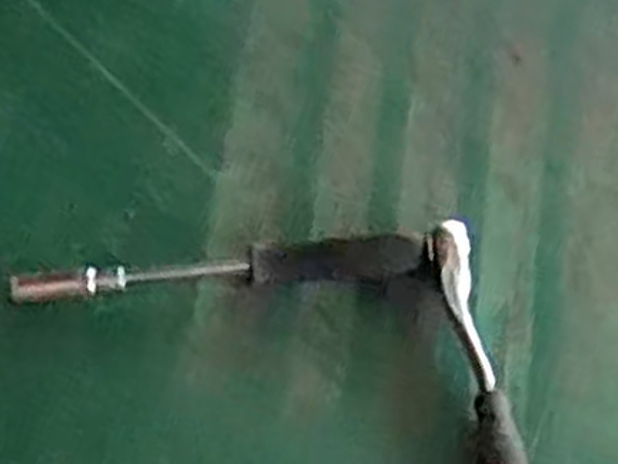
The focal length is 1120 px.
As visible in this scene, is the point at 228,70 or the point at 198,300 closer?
the point at 198,300

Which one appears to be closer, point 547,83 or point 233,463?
point 233,463

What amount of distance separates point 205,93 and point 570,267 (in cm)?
20.0

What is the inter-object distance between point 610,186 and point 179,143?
0.211m

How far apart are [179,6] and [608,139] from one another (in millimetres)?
231

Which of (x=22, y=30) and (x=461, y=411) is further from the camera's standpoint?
(x=22, y=30)

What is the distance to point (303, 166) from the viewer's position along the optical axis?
551 millimetres

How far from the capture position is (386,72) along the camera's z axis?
1.872 feet

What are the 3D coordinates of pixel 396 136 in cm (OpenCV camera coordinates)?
(4.4, -4.7, 55.7)

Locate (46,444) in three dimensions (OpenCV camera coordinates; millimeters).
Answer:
(-116, 94, 495)

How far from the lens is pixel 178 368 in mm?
511

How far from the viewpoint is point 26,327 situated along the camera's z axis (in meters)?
0.518

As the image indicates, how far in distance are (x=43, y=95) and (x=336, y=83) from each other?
0.148m

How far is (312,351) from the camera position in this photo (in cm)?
51.4

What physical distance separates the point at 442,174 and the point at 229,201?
10.4 centimetres

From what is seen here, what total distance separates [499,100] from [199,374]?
0.202 metres

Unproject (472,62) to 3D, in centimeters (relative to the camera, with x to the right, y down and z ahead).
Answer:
(8.3, -8.6, 57.2)

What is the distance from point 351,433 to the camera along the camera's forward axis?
50.0 centimetres

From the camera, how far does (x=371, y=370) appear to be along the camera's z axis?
20.04 inches

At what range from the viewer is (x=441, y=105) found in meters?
0.562

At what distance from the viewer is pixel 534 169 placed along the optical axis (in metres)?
0.545
